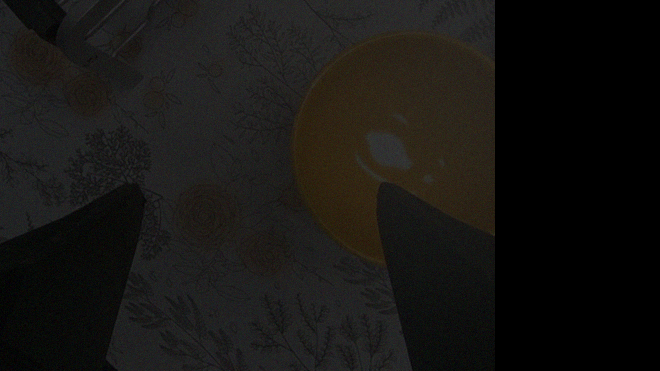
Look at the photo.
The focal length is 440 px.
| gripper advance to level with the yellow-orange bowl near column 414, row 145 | 75 millimeters |
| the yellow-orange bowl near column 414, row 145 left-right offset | Right: 86 millimeters |
